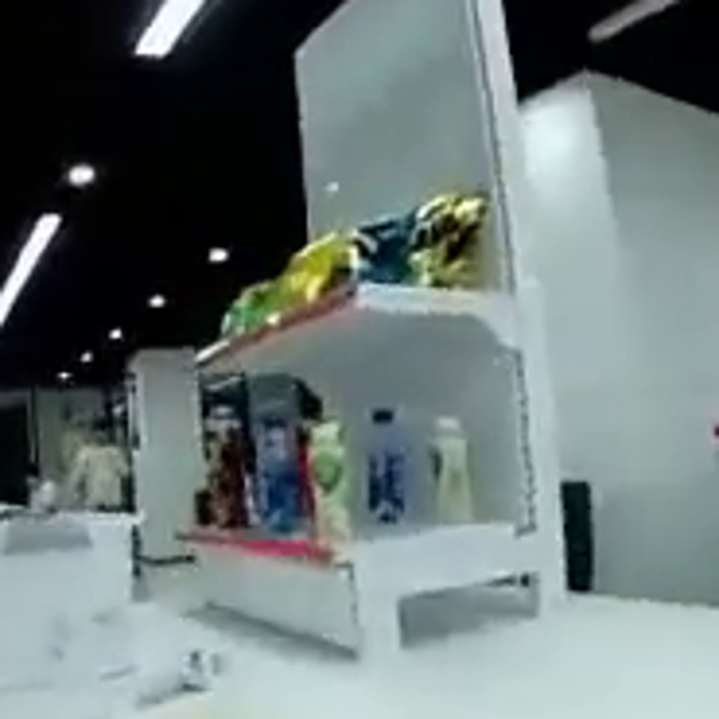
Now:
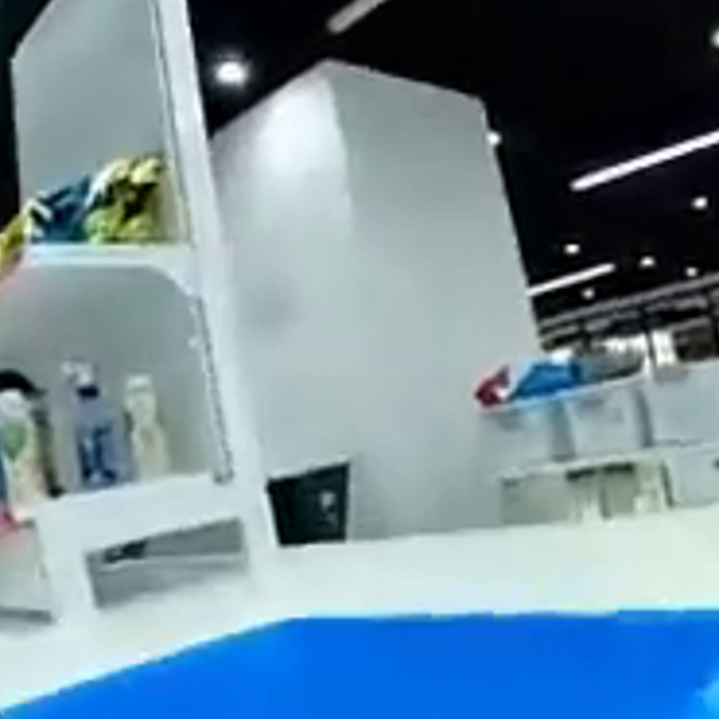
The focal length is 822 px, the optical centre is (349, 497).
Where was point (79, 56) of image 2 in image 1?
[380, 64]
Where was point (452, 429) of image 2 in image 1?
[682, 455]
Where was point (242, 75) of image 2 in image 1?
hidden
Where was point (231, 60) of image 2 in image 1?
hidden
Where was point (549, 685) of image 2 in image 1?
out of view
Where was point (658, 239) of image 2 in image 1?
out of view
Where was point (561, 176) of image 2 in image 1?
out of view
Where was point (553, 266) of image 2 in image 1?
out of view
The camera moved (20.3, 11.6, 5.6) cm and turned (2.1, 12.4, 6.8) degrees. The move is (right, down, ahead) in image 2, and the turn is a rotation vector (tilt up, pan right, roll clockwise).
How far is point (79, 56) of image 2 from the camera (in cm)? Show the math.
Same point in image 1: (380, 64)
Lens distortion: too large to triangulate
Depth by eye ≈ 149.6 cm
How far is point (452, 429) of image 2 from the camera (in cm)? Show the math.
Same point in image 1: (682, 455)
Lens distortion: too large to triangulate
Depth by eye ≈ 313.9 cm
